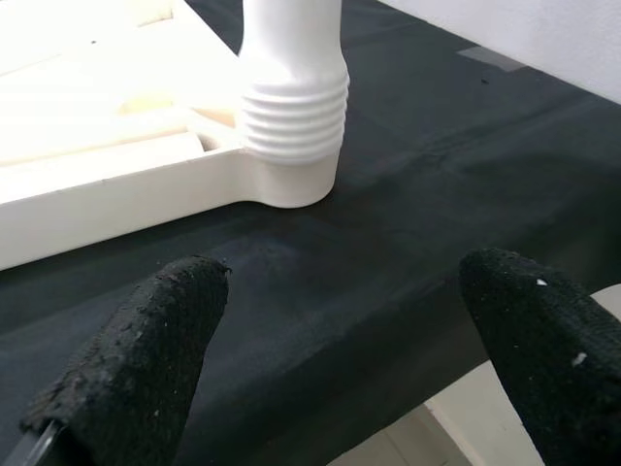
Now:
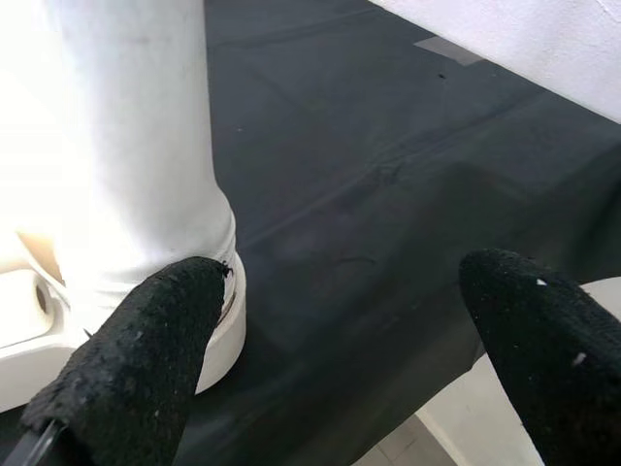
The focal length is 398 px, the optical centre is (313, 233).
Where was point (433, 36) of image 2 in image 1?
[475, 45]
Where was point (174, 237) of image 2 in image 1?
moved
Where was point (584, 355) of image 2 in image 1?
on the gripper
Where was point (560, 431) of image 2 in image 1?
on the gripper
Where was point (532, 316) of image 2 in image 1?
on the gripper
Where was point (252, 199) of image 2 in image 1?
hidden
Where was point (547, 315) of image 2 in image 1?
on the gripper
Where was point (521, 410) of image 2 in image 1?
on the gripper
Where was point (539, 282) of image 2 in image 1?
on the gripper
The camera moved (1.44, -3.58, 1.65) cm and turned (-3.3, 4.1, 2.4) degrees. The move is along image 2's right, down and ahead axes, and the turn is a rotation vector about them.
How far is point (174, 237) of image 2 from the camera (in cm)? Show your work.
Match in image 1: it moved, so can't triangulate
Estimated depth ~ 10.7 cm
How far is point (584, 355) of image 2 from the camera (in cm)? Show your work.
Match in image 1: it moves with the camera, so can't triangulate
Estimated depth ~ 6.2 cm
